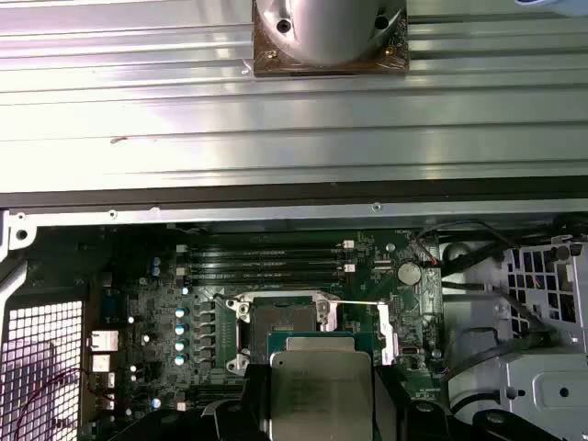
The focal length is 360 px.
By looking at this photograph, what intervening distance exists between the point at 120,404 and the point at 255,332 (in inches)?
5.20

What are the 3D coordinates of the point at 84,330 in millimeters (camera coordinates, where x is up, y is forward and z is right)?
(-87, 298, -173)

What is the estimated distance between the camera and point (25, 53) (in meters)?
0.386

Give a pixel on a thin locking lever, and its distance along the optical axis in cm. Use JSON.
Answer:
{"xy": [354, 301], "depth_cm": 32.5}

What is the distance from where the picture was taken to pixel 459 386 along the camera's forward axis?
327 millimetres

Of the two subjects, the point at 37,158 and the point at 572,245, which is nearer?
the point at 572,245

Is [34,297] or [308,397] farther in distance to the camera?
[34,297]

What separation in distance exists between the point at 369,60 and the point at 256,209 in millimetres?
258

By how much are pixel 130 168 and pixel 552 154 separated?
0.423 meters

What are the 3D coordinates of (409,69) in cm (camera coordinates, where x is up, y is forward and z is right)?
(16.1, 37.2, 11.9)

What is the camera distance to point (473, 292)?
1.109ft

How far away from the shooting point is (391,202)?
0.185m

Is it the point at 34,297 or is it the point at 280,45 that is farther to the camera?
the point at 280,45

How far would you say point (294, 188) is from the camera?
7.39 inches

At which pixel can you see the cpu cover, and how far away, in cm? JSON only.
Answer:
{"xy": [386, 332], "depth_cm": 27.8}

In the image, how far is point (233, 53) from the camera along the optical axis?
0.384 metres

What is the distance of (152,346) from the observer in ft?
1.072

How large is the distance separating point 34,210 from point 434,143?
333 mm

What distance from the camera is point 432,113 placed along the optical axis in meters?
0.365
